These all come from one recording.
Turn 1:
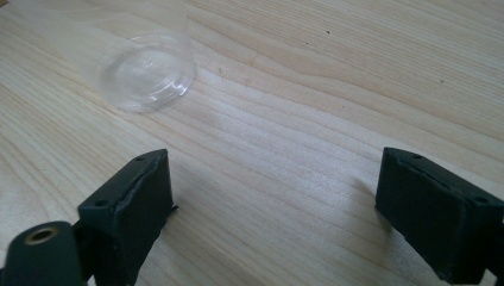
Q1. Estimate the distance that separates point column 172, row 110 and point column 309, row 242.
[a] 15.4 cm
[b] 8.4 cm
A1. [b] 8.4 cm

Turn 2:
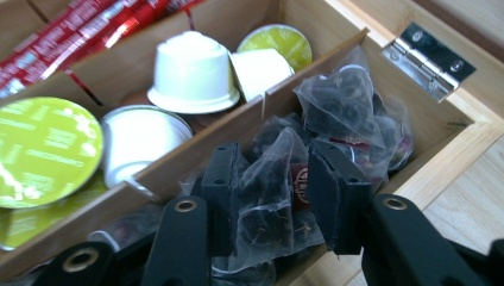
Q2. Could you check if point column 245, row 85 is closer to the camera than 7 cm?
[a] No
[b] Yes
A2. [a] No

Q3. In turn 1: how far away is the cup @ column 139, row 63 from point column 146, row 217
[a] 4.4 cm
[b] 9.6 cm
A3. [b] 9.6 cm

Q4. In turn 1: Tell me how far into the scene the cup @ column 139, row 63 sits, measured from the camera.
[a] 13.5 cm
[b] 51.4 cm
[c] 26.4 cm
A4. [a] 13.5 cm

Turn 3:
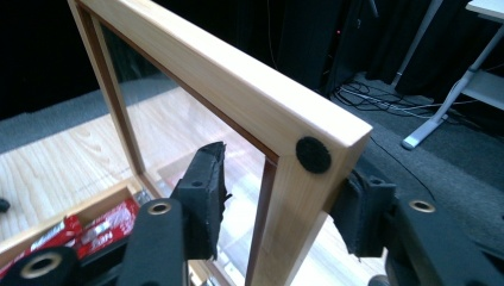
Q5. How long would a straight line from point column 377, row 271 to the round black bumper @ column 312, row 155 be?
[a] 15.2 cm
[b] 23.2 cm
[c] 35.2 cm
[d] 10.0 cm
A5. [c] 35.2 cm

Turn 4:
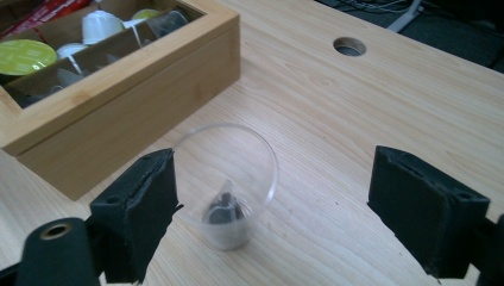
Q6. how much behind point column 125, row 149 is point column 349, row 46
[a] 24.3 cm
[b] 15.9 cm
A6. [b] 15.9 cm

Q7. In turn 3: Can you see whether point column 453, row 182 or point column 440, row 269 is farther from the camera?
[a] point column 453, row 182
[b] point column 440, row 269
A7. [a] point column 453, row 182

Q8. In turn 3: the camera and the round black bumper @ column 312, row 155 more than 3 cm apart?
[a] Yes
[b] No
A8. [a] Yes

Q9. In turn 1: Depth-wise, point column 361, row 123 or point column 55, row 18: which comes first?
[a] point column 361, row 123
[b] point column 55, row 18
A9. [a] point column 361, row 123

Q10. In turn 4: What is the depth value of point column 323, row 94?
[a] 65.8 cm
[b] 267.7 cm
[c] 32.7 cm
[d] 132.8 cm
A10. [c] 32.7 cm

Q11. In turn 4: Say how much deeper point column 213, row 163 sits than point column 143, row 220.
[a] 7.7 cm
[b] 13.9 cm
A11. [b] 13.9 cm

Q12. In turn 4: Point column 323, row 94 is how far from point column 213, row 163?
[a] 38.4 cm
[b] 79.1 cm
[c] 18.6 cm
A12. [c] 18.6 cm

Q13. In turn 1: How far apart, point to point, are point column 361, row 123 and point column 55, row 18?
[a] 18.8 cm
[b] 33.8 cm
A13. [a] 18.8 cm

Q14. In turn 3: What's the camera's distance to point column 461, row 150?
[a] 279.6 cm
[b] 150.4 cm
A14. [b] 150.4 cm

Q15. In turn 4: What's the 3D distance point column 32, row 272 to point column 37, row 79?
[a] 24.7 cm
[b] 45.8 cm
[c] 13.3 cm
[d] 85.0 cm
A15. [a] 24.7 cm

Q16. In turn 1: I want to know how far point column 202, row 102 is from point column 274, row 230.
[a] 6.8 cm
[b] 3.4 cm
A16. [a] 6.8 cm

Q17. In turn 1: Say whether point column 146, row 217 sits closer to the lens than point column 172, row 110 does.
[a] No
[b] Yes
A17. [b] Yes

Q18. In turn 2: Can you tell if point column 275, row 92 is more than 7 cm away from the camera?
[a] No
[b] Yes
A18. [b] Yes

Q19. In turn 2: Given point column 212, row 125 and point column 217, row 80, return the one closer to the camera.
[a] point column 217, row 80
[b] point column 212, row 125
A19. [b] point column 212, row 125

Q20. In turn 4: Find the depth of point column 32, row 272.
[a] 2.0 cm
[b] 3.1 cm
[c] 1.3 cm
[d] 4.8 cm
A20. [d] 4.8 cm

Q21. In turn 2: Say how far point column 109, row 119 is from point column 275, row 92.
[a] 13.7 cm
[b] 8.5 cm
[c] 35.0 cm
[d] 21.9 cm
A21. [b] 8.5 cm

